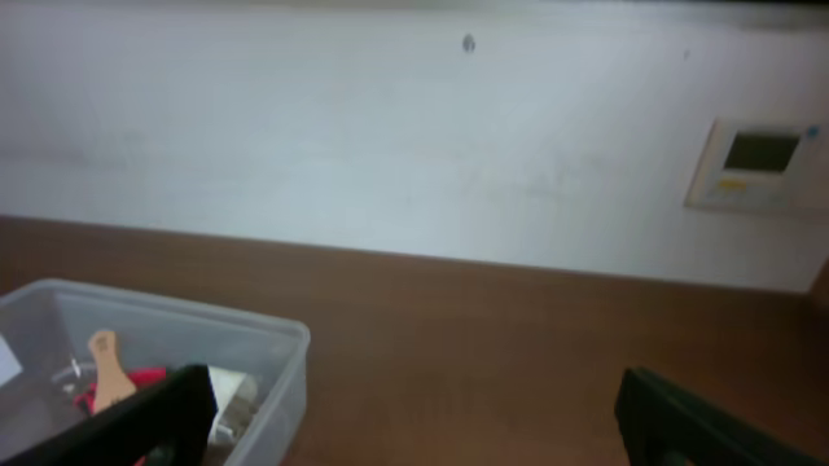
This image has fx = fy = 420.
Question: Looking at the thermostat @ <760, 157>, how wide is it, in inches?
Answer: Roughly 5.8 in

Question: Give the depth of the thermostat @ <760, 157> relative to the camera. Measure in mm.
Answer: Roughly 564 mm

